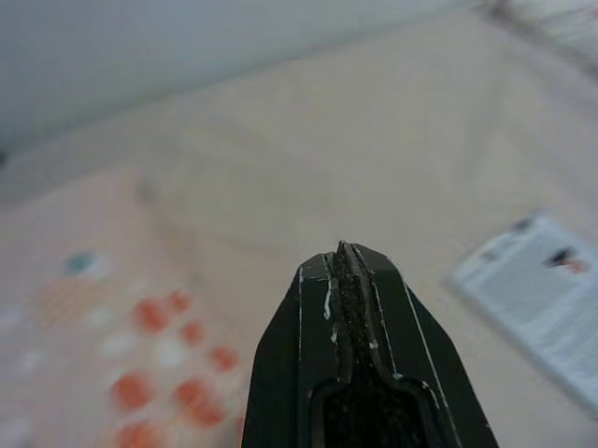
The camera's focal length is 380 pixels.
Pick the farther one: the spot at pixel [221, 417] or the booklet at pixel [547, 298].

the booklet at pixel [547, 298]

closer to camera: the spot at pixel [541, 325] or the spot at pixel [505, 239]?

the spot at pixel [541, 325]

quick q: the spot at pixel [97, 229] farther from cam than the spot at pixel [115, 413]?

yes

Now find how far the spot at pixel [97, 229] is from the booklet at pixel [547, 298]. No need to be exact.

455 mm

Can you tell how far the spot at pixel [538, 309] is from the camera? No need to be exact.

371 mm

